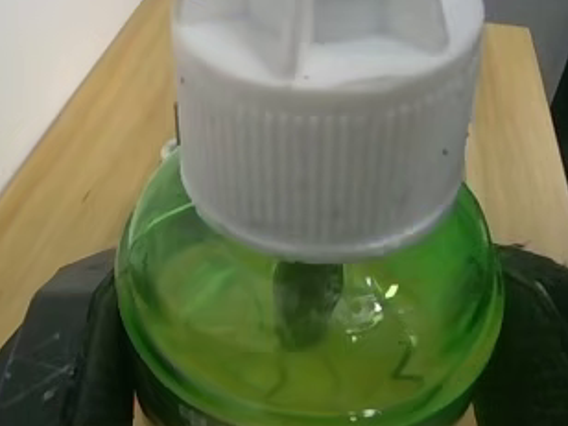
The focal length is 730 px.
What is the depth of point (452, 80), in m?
0.06
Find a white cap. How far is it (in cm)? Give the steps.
Location: (329, 19)
Opposite edges: (177, 11), (482, 11)
Size in the image = 482 − 177 = 305 px
Actual size ≈ 2.5 cm
Distance from the camera = focal length × actual size ÷ size in the image = 730 × 2.5 ÷ 305 = 6.0 cm
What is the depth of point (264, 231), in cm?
6.2
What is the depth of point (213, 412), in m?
0.07
